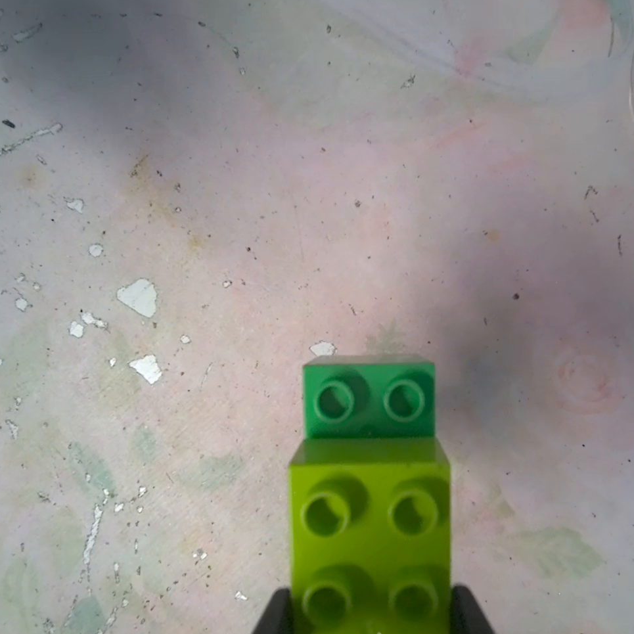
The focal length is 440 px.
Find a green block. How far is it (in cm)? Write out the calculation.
Pixel: (370, 491)
Edges: (291, 585), (449, 584)
Size in pixels = √((449 - 291)² + (585 - 584)²) = 158 px
Real size ≈ 3.0 cm
Distance from the camera = focal length · real size / size in pixels = 440 · 3.0 / 158 = 8.4 cm
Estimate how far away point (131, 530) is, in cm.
24.6
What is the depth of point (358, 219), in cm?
23.8
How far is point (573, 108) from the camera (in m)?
0.236
